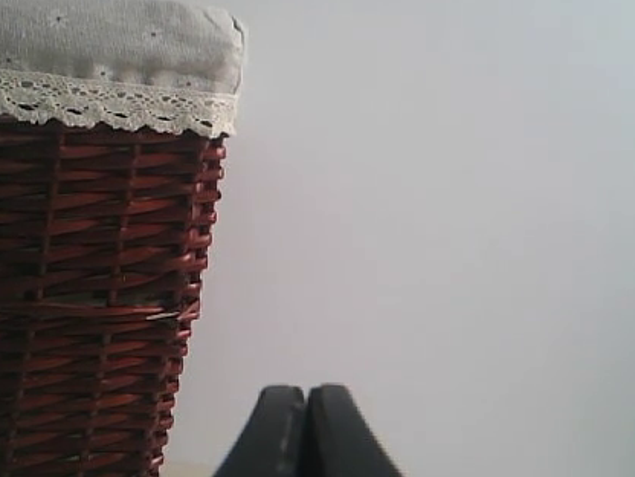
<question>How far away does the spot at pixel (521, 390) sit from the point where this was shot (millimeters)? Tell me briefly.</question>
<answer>The spot at pixel (521, 390) lies at roughly 706 millimeters from the camera.</answer>
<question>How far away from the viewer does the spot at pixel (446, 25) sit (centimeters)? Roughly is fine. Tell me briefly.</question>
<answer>The camera is separated from the spot at pixel (446, 25) by 63 centimeters.</answer>
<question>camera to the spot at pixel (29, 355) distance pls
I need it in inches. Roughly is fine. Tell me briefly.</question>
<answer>In this image, the depth of the spot at pixel (29, 355) is roughly 17 inches.</answer>
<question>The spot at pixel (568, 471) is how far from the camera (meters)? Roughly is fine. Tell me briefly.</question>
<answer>Along the camera's viewing axis, the spot at pixel (568, 471) is 0.73 meters out.</answer>
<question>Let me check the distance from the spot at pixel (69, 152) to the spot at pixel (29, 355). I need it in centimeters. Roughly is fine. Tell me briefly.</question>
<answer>distance from the spot at pixel (69, 152) to the spot at pixel (29, 355) is roughly 12 centimeters</answer>
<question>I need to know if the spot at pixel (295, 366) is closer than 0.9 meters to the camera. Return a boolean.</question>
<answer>True</answer>
